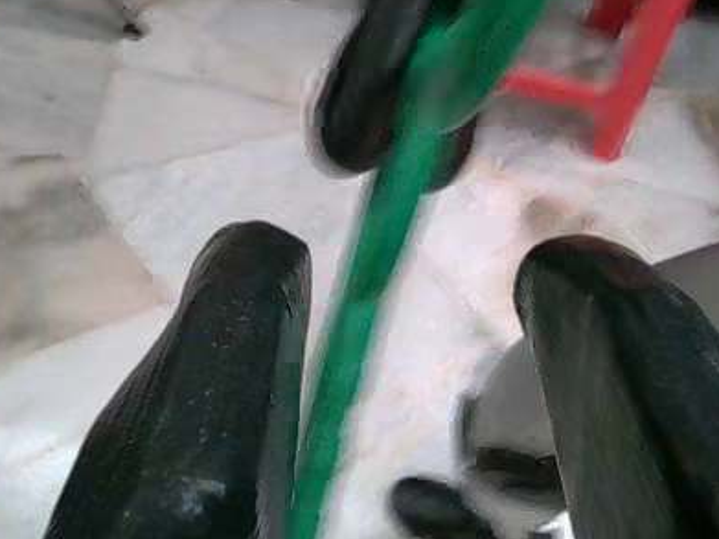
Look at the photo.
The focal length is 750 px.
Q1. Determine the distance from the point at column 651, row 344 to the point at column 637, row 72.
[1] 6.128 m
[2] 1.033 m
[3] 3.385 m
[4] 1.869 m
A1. 2

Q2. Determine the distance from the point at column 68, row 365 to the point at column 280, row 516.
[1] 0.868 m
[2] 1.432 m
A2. 1

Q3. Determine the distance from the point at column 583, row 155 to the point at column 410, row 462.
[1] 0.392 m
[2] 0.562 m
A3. 2

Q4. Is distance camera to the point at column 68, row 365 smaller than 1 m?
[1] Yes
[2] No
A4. 1

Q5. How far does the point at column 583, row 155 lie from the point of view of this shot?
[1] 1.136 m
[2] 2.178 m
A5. 1

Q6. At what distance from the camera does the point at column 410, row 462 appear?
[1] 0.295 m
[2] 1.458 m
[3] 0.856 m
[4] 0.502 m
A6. 3

